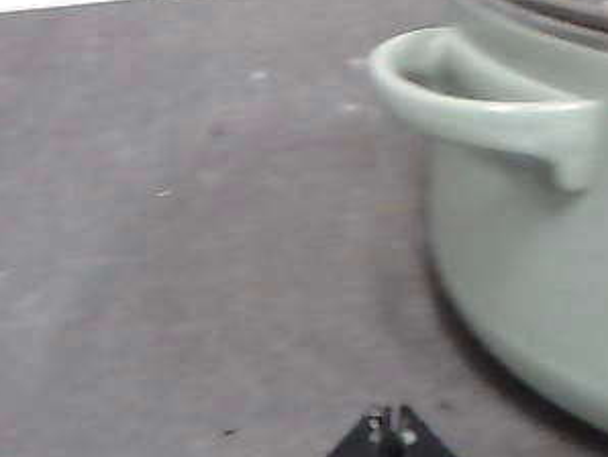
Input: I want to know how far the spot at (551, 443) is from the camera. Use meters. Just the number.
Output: 0.287
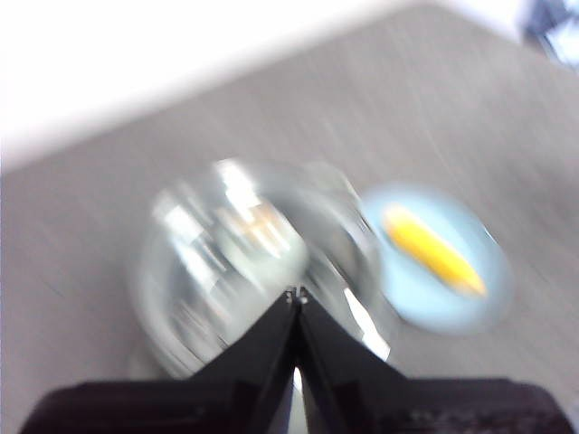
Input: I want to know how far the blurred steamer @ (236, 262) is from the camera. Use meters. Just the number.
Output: 0.378
